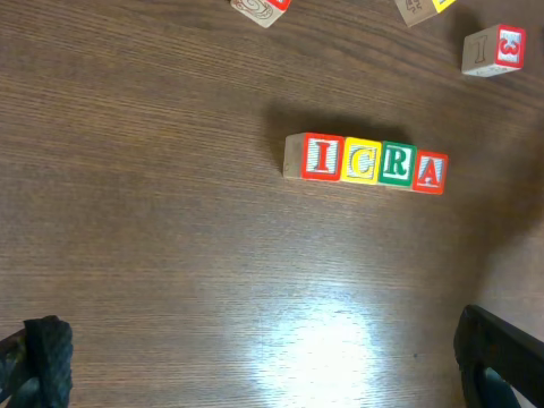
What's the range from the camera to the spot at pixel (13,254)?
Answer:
about 20.9 cm
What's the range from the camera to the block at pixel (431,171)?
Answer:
about 27.9 cm
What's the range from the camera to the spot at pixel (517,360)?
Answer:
about 7.4 cm
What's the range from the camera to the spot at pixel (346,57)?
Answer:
about 27.7 cm
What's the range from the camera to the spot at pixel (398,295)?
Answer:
about 32.0 cm
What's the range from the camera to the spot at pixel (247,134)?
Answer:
about 25.5 cm
